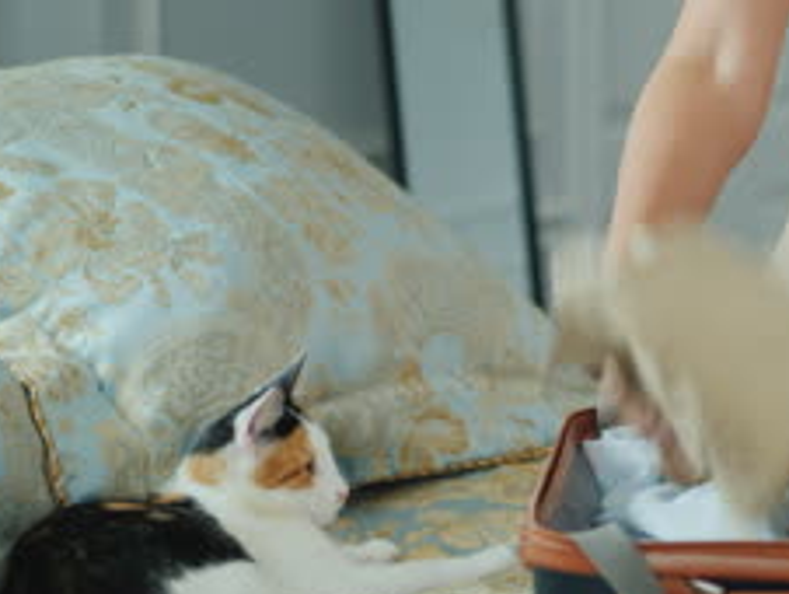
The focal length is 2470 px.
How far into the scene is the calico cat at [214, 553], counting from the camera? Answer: The calico cat at [214, 553] sits about 1.730 metres away.
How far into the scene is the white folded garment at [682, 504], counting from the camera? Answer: The white folded garment at [682, 504] sits about 1.497 metres away.
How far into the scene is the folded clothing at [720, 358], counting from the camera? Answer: The folded clothing at [720, 358] sits about 1.414 metres away.
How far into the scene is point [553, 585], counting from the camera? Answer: Point [553, 585] sits about 1.396 metres away.
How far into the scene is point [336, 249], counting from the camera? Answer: Point [336, 249] sits about 1.964 metres away.
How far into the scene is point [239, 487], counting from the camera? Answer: Point [239, 487] sits about 1.821 metres away.
